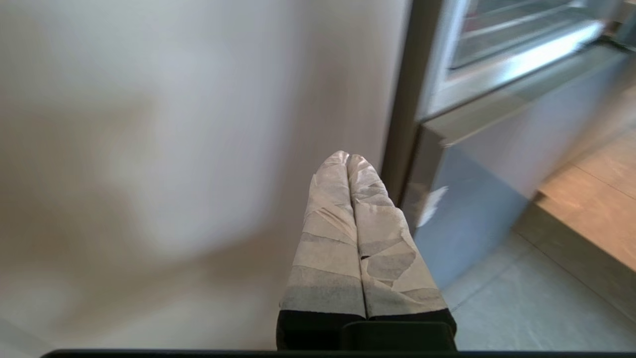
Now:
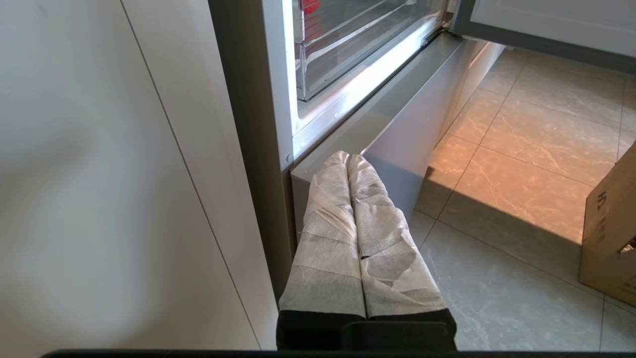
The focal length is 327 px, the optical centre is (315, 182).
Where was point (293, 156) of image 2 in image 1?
[428, 112]
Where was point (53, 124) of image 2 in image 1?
[308, 24]
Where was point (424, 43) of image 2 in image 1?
[579, 47]
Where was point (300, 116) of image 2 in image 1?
[444, 80]
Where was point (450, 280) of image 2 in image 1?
[533, 308]
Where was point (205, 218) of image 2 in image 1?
[351, 137]
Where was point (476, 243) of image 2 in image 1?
[576, 284]
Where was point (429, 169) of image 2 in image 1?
[539, 194]
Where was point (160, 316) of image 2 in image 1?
[297, 203]
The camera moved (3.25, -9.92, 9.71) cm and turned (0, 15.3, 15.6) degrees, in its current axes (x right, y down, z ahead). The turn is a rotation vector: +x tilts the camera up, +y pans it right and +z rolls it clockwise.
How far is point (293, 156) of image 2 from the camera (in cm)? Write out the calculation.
Same point in image 1: (428, 112)
Lens distortion: small
Corrected for the turn = (428, 112) rotated by (0, -15.3, -15.6) degrees = (316, 100)
Disparity in y = 100 - 156 = -56 px
Pixels from centre = 100 - 182 = -82 px
Depth = (focal length * move down - pixels from centre * move ahead) / disparity = (327 * (-9.92) - (-82) * 9.71) / (-56) = (-3243.84 - (-796.22)) / (-56) = -2447.62 / (-56) = 43.7 cm
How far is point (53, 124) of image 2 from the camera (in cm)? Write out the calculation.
Same point in image 1: (308, 24)
Lens distortion: small
Corrected for the turn = (308, 24) rotated by (0, -15.3, -15.6) degrees = (173, 35)
Disparity in x = 173 - 53 = 120 px
Pixels from centre = 173 - 315 = -142 px
Depth = (focal length * move right - pixels from centre * move ahead) / disparity = (327 * 3.25 - (-142) * 9.71) / 120 = (1062.75 - (-1378.82)) / 120 = 2441.57 / 120 = 20.3 cm
